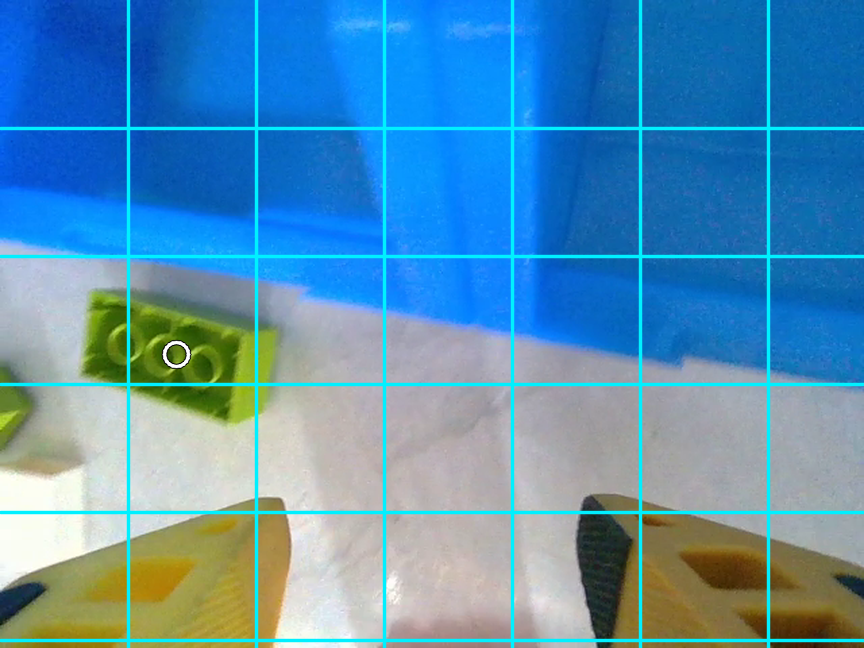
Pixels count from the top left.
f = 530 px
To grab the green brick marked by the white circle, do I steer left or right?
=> Left, no doubt.
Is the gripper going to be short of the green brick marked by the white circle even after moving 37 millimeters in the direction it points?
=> Yep.
